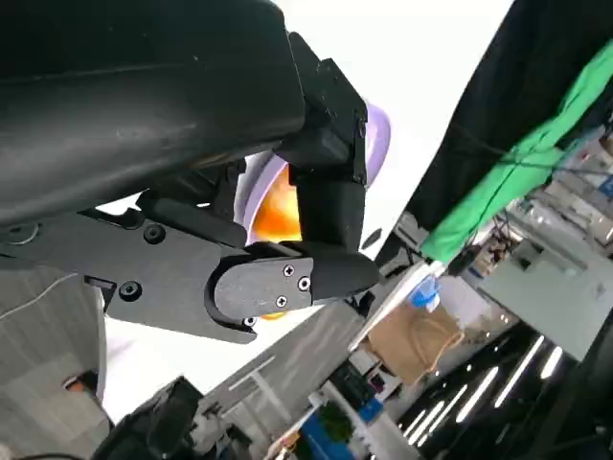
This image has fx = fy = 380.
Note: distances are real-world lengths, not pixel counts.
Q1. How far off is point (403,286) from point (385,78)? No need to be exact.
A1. approx. 0.9 meters

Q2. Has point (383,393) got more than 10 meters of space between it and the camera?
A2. no

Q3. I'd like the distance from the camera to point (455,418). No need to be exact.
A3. approx. 4.7 meters

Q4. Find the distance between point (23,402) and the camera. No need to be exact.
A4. approx. 1.4 meters

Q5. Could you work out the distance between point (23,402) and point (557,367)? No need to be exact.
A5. approx. 4.4 meters

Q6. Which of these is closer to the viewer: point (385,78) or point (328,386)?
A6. point (385,78)

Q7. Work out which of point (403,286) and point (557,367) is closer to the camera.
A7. point (403,286)

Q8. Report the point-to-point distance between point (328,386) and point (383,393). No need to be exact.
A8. approx. 0.8 meters

